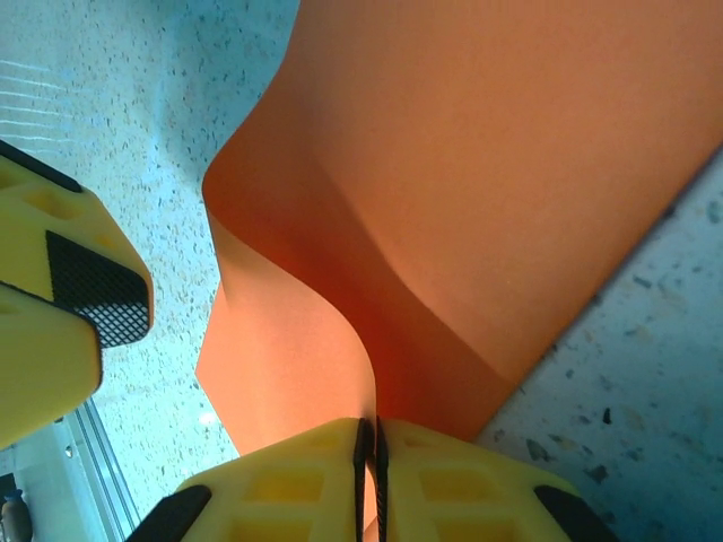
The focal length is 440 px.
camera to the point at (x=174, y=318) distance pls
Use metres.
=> 0.186 m.
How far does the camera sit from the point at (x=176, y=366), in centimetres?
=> 18.9 cm.
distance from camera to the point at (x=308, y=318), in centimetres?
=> 11.2 cm.
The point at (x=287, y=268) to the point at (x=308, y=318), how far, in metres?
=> 0.016 m.
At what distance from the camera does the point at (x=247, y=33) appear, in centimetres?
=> 12.6 cm.
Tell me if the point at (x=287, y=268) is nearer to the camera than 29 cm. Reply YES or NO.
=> YES.
